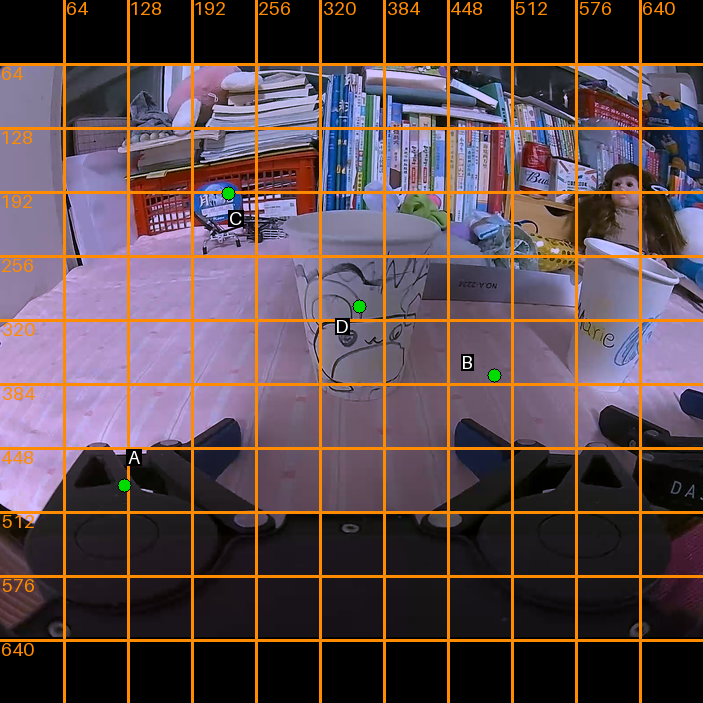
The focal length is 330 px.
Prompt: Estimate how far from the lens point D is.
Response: Estimated at 5.7 inches.

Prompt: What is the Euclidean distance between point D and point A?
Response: 4.5 inches or so.

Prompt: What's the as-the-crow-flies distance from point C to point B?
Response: The distance is about 21.8 inches.

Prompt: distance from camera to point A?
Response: Point A sits about 2.4 inches away.

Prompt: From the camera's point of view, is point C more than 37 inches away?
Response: No.

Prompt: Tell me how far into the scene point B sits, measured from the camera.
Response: I'd estimate 7.8 inches.

